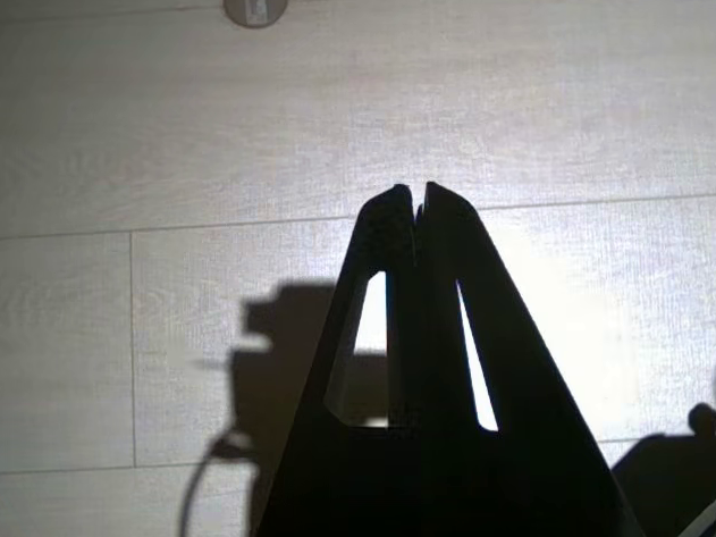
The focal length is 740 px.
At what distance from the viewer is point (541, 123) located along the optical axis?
63.1 centimetres

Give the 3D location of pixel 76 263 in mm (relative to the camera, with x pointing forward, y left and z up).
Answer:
(632, 241, 5)

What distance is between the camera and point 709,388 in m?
0.618

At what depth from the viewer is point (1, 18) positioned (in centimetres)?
64.1

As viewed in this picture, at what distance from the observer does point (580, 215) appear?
2.058ft

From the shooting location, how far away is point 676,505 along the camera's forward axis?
61.4 centimetres

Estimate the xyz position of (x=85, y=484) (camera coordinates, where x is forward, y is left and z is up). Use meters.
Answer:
(0.626, 0.228, -0.180)

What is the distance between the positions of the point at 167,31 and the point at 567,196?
1.235 feet

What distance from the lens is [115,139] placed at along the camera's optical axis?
63.6cm

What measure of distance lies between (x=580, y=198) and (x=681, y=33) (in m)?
0.170

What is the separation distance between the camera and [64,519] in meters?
0.625

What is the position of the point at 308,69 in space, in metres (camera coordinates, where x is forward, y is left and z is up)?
(0.637, 0.043, 0.174)

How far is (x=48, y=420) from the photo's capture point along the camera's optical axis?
2.061ft

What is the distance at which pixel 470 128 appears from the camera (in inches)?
24.90

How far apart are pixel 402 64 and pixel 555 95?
135 millimetres

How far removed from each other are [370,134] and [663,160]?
25.1cm

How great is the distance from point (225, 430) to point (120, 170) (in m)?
0.240

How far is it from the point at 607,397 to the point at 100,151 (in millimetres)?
479
